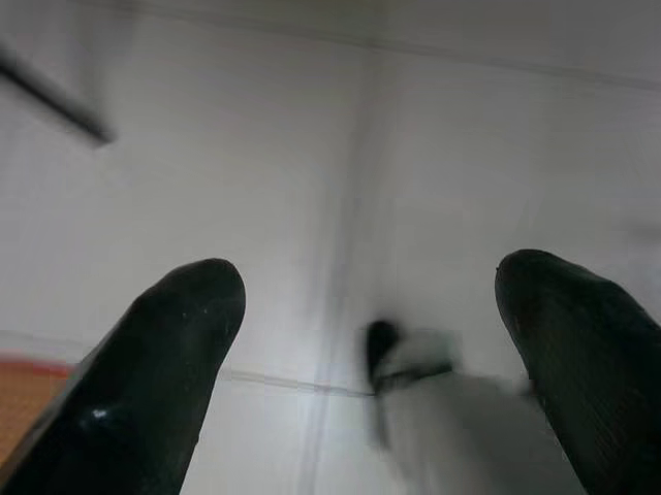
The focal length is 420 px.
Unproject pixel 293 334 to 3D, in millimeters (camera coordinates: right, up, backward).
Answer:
(-59, -130, -622)

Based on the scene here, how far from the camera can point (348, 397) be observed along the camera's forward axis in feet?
1.99

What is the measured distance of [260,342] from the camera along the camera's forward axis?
2.026ft

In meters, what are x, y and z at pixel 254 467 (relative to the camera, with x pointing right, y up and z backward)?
(-0.111, -0.309, -0.584)

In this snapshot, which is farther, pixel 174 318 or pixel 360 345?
pixel 360 345

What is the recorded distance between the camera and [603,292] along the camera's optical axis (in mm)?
72

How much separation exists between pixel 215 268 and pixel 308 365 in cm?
54.8

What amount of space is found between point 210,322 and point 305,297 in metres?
0.56

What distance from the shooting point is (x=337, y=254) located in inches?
25.59

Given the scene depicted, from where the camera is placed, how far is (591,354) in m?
0.07

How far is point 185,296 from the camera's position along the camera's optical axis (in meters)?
0.08

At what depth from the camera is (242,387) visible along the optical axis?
604 mm

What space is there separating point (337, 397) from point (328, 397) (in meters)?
0.01

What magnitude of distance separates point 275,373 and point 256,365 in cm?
3.0

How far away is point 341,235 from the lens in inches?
25.90

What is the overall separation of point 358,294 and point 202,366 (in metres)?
0.56

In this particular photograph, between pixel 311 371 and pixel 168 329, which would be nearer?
pixel 168 329

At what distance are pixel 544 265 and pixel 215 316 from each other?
6.8 centimetres

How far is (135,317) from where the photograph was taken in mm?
71

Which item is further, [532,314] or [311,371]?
[311,371]

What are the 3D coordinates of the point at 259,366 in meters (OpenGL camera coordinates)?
(-0.108, -0.174, -0.611)
